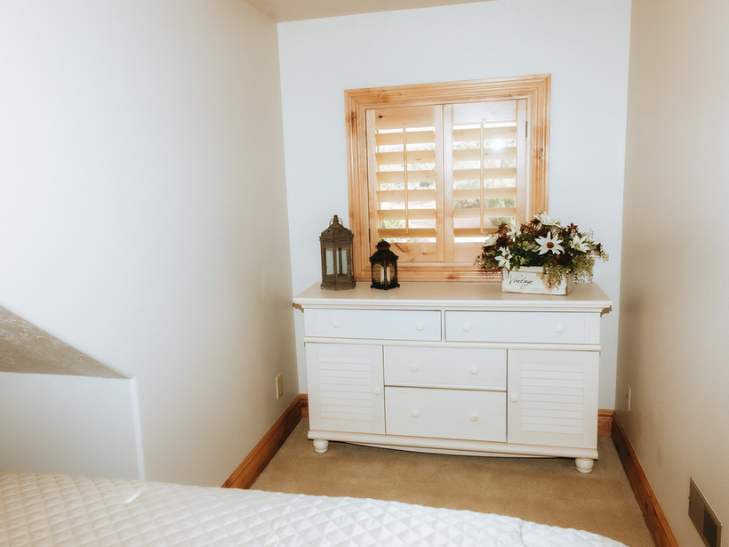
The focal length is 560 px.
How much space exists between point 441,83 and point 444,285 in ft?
3.32

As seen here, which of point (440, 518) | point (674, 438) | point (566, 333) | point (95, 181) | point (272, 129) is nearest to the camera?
point (440, 518)

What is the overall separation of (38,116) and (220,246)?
101 cm

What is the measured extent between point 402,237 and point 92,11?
5.95 ft

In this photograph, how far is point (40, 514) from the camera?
3.82ft

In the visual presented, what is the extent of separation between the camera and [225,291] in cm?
235

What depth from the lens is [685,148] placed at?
182 centimetres

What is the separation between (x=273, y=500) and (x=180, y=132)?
1.37 metres

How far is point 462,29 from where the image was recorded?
2.79 metres

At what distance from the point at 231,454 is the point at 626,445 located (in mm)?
1796

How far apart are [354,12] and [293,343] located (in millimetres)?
1786

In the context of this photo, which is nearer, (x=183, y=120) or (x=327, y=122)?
(x=183, y=120)

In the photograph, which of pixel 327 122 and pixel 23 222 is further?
pixel 327 122

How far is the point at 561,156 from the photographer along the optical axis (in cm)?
280

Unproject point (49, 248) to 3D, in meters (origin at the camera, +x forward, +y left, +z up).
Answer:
(1.41, 0.80, 0.06)

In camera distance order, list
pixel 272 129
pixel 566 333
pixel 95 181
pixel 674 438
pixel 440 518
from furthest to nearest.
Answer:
1. pixel 272 129
2. pixel 566 333
3. pixel 674 438
4. pixel 95 181
5. pixel 440 518

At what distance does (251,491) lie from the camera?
130 centimetres

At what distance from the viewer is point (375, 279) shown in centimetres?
280

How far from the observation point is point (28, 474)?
1323 mm

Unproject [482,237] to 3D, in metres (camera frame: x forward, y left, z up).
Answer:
(2.90, -0.60, 0.18)

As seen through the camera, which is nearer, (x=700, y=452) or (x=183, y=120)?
(x=700, y=452)

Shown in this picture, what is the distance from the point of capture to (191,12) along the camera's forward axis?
2.10 meters

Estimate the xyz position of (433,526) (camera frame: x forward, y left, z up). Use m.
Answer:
(1.13, -0.14, -0.51)
